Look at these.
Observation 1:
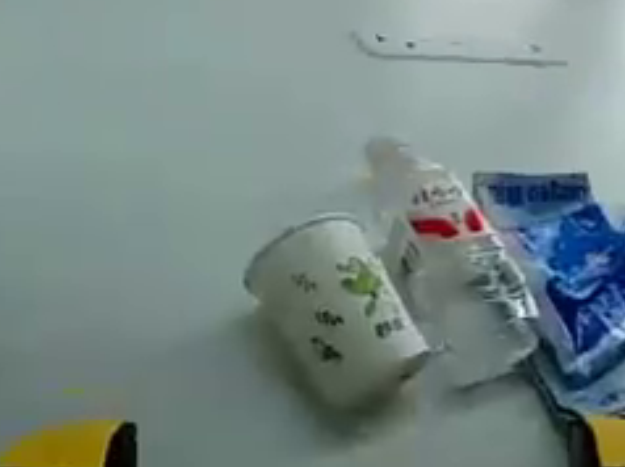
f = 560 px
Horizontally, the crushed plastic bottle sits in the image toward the right.
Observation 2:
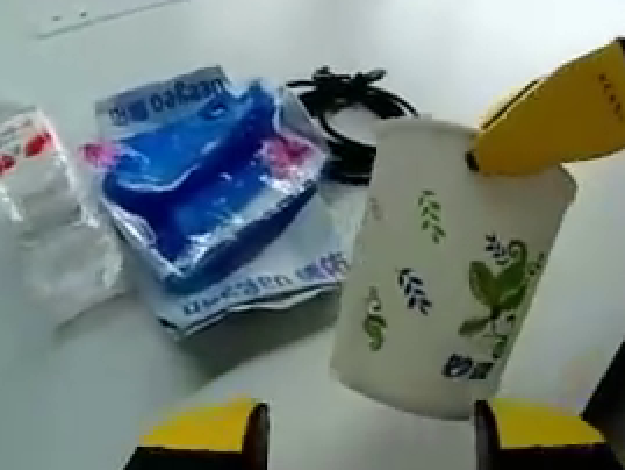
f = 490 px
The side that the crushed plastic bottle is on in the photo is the left.
